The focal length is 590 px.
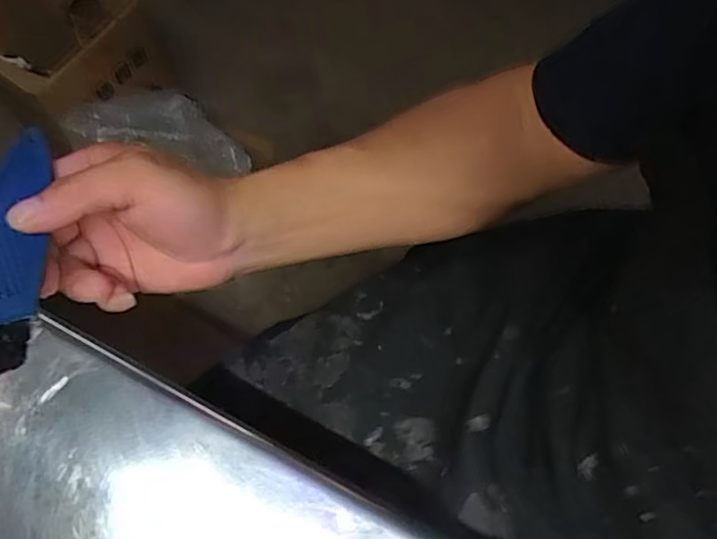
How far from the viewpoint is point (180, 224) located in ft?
0.96

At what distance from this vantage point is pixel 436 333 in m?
0.51

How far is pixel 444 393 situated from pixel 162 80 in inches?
36.56

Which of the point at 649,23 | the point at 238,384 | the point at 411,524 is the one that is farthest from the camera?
the point at 238,384

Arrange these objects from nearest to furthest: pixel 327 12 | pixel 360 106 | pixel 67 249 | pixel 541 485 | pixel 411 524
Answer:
pixel 67 249 < pixel 411 524 < pixel 541 485 < pixel 327 12 < pixel 360 106

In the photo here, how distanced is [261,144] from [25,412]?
43.84 inches

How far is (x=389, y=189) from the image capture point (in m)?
0.36

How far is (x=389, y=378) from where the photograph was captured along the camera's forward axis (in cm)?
51.9

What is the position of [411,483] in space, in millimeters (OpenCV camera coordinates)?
(44, 181, 500)

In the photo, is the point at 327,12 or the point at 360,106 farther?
the point at 360,106

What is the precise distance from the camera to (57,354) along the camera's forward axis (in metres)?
0.40

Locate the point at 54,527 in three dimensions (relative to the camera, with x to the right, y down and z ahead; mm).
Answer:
(-189, 161, 359)

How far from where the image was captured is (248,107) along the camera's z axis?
53.35 inches

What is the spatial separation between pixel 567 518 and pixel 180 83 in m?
1.09

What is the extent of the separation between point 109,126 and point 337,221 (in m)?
0.72

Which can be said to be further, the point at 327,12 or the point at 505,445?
the point at 327,12

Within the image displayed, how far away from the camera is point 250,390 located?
55.8cm

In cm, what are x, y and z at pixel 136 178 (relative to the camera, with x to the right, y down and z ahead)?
(-10.7, -4.4, 28.0)

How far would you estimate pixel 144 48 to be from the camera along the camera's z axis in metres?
1.07

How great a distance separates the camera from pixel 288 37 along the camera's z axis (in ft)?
4.18

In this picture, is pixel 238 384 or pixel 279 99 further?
pixel 279 99

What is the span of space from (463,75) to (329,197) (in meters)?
1.48

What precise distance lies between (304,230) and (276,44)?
1.05 metres
